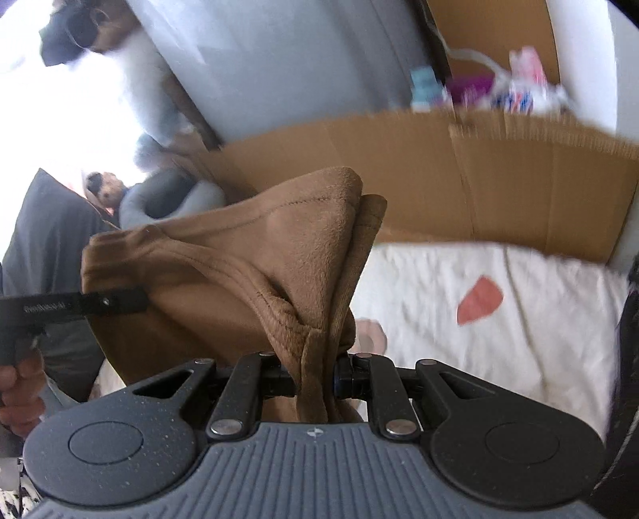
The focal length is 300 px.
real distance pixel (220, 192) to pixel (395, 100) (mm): 461
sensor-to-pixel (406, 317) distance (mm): 386
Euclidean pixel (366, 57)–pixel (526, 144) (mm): 275
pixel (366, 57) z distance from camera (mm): 365
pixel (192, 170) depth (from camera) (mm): 713
